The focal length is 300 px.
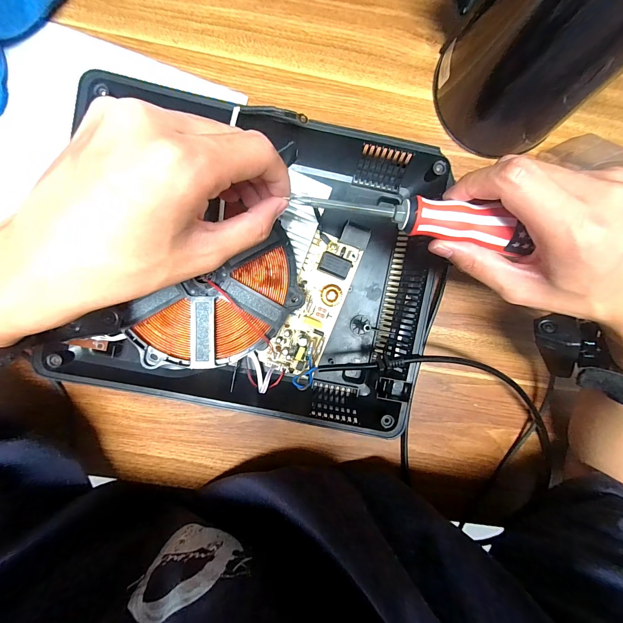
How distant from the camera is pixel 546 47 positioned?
25.0 cm

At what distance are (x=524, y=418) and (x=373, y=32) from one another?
46.2 cm

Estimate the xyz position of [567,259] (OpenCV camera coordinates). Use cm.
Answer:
(13.7, -2.8, 16.2)

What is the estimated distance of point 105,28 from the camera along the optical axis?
1.030ft

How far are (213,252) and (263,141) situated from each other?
0.063m

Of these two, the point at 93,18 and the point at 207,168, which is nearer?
the point at 207,168

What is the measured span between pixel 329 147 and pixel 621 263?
237mm

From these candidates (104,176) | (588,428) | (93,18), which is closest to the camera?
(104,176)

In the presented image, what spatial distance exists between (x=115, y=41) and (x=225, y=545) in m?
0.491

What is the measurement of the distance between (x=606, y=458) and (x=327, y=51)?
1.581ft

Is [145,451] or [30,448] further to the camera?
[145,451]

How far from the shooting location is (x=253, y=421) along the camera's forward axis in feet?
1.106

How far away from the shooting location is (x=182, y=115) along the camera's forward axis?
0.444ft

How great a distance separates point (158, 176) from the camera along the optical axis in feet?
0.391

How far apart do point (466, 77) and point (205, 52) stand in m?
0.269

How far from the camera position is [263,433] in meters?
0.339

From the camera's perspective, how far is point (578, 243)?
0.154 metres

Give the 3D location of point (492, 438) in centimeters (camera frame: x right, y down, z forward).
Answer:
(20.8, 14.6, 35.1)

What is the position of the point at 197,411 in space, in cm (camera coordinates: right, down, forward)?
(-12.6, 11.1, 33.6)

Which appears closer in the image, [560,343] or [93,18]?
[560,343]

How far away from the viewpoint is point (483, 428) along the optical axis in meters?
0.351

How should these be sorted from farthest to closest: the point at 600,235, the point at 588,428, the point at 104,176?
the point at 588,428 → the point at 600,235 → the point at 104,176

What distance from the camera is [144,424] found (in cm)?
33.3
